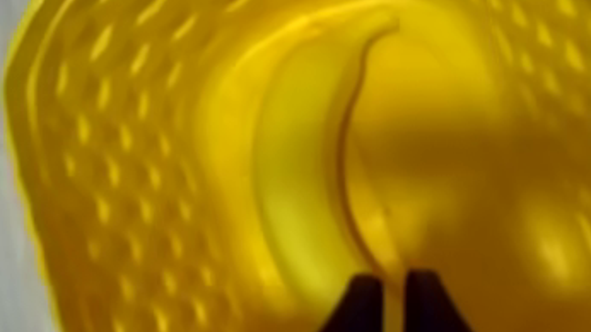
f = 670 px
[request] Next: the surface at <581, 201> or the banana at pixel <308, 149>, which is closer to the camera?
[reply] The surface at <581, 201> is nearer.
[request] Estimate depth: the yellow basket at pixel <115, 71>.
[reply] It's about 24.3 cm away.
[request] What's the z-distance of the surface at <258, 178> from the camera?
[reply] The surface at <258, 178> sits about 27.9 cm away.
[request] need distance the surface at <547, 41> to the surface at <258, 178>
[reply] The distance is about 13.0 cm.
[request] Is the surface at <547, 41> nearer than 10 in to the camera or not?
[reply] Yes.
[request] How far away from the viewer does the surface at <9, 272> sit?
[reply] Roughly 31.3 cm from the viewpoint.
